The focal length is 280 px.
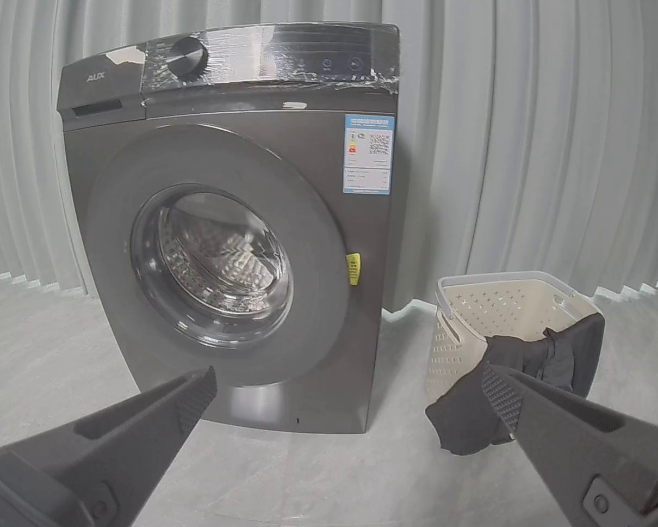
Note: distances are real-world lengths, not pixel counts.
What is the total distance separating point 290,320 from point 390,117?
346 mm

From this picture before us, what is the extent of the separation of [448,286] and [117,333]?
2.634 feet

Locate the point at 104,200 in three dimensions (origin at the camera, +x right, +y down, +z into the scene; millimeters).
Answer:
(-374, -94, 388)

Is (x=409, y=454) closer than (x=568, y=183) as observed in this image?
Yes

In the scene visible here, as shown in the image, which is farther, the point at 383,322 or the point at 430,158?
the point at 383,322

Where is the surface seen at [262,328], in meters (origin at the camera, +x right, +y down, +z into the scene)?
(-0.120, 0.120, 0.511)

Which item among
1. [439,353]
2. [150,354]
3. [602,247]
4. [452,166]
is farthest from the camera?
[602,247]

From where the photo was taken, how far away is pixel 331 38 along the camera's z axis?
299mm

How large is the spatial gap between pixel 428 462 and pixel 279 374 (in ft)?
1.406

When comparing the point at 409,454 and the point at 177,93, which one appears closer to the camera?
the point at 177,93

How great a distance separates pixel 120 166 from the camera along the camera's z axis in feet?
1.193

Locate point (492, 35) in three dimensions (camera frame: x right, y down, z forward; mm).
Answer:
(524, -720, 641)

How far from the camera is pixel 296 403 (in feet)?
1.964

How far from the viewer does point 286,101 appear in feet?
1.103

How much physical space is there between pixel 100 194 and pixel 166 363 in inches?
13.80

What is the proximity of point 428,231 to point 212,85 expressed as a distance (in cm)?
90.5

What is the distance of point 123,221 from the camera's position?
0.413 m

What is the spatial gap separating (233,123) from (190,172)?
0.301 feet

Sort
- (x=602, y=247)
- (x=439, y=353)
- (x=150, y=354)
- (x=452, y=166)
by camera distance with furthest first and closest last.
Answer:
1. (x=602, y=247)
2. (x=452, y=166)
3. (x=439, y=353)
4. (x=150, y=354)

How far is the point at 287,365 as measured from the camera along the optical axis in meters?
0.491

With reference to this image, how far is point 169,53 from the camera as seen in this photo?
0.988 ft

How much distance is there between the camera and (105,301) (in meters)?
0.519

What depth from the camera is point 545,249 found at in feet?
3.228
